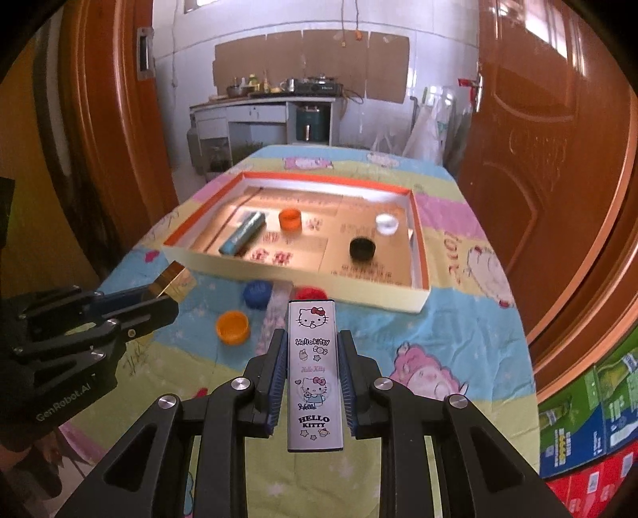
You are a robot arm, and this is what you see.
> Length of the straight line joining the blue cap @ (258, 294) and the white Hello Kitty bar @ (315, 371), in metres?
0.135 meters
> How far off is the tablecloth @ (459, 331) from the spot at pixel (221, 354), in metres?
0.225 meters
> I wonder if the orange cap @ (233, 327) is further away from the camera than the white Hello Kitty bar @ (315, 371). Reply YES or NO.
YES
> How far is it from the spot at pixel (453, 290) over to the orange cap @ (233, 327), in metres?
0.235 meters
